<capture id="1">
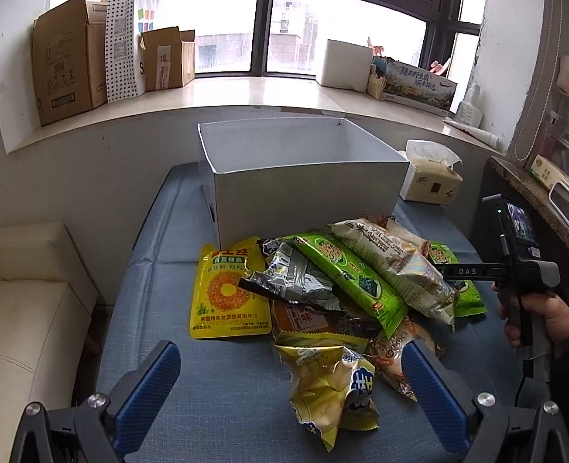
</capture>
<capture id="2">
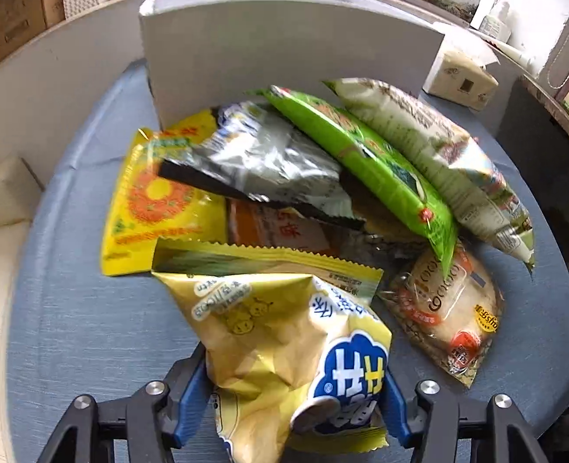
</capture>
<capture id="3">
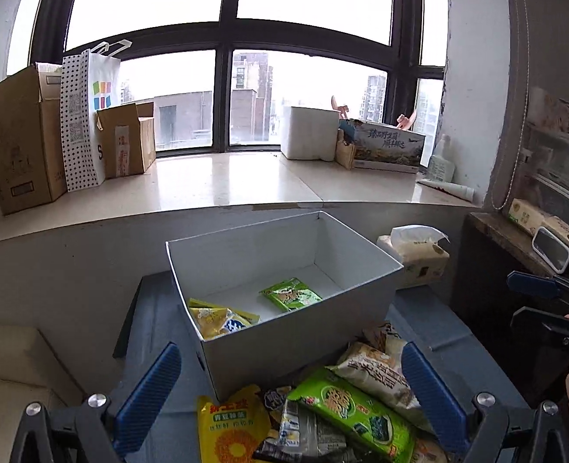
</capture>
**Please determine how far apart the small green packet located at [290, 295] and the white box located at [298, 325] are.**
0.168 m

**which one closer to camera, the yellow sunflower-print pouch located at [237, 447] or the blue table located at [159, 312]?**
the yellow sunflower-print pouch

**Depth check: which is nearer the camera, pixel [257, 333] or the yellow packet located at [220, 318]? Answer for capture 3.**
pixel [257, 333]

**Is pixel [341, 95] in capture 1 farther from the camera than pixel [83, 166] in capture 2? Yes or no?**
yes

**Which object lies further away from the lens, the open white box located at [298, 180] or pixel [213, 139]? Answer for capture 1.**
pixel [213, 139]

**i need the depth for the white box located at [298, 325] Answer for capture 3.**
0.280 m

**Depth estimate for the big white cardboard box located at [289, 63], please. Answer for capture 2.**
0.194 m

